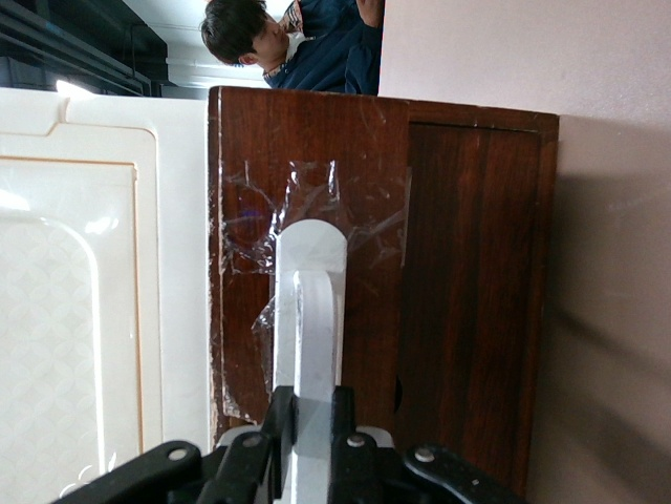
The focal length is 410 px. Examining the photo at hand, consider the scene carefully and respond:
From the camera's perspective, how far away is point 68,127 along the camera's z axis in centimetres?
21.6

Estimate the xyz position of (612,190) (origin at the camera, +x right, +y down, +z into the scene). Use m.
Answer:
(0.144, -0.035, 0.212)

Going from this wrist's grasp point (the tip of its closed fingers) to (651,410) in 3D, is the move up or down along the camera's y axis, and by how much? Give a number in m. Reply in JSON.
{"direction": "down", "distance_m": 0.019}

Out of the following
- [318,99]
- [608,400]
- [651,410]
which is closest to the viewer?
[318,99]

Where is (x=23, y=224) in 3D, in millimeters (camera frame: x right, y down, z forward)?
(-172, -18, 219)

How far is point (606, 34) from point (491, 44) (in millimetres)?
127

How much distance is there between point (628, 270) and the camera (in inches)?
7.97

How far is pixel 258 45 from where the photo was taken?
1.371 meters

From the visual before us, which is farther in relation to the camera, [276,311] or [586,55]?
[586,55]

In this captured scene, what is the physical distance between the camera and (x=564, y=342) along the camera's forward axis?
0.247m

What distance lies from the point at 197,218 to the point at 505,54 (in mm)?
260

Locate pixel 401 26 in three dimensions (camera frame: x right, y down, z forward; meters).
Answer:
(0.086, -0.322, 0.563)

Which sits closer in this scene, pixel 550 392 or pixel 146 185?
pixel 146 185

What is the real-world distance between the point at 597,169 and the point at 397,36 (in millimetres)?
450

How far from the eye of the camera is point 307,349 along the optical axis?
14.7 cm

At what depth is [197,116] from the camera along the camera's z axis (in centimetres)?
22.6

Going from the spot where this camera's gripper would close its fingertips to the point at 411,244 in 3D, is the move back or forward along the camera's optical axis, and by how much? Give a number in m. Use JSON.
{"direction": "forward", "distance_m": 0.079}

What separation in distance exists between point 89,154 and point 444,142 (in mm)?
198

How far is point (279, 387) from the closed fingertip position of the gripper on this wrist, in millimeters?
16

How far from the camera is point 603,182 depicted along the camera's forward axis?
21.8 centimetres

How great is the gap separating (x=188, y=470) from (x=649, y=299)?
0.685 feet

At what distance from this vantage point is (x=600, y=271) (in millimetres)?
220

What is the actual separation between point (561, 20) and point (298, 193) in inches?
8.30

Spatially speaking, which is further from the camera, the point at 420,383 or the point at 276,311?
the point at 420,383

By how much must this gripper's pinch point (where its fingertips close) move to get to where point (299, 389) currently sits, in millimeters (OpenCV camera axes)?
(-2, -5, -16)

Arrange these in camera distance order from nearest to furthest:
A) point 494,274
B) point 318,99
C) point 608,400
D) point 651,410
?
point 318,99 < point 651,410 < point 608,400 < point 494,274

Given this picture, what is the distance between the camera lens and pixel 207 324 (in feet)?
0.785
